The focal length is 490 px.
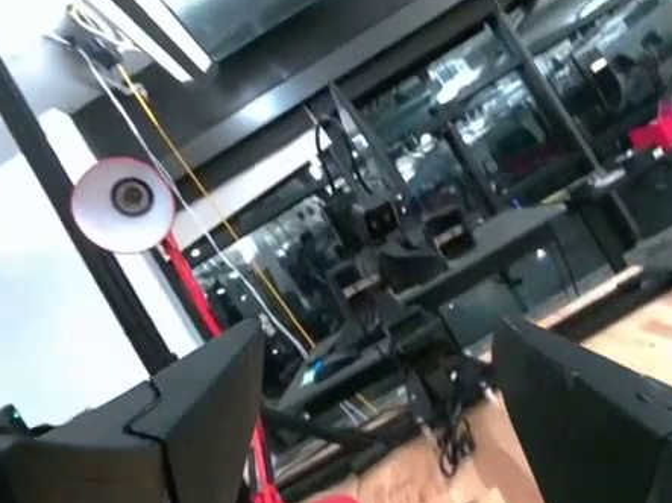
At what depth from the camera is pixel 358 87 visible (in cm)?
354.9

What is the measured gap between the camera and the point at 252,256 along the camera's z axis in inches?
142.08

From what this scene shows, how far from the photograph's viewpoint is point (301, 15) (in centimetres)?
343.7

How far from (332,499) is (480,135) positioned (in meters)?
3.428

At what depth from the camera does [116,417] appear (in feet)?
0.201

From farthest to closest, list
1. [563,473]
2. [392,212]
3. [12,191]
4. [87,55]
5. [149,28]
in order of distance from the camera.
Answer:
[12,191] → [87,55] → [149,28] → [392,212] → [563,473]

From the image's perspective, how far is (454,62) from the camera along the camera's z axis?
11.935 feet

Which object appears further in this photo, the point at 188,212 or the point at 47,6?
the point at 188,212

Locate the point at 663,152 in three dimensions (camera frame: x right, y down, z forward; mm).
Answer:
(1456, -442, 2167)

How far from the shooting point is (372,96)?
3.663 metres

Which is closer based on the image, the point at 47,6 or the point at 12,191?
the point at 47,6

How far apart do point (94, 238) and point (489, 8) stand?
11.999 feet

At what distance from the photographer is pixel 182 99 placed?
343.8cm

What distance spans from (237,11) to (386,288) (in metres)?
3.005

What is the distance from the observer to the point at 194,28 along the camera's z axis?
298.7 cm

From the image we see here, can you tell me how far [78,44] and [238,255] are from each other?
1.655 meters

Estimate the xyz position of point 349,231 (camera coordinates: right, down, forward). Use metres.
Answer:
(0.018, -0.026, 0.635)

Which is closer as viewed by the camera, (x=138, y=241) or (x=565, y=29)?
(x=138, y=241)

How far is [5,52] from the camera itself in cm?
268.7

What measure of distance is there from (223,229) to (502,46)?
2453 millimetres

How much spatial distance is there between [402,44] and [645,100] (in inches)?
71.18

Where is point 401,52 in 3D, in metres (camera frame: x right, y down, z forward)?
(0.469, -1.433, 3.528)

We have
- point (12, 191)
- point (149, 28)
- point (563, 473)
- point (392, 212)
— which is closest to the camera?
point (563, 473)
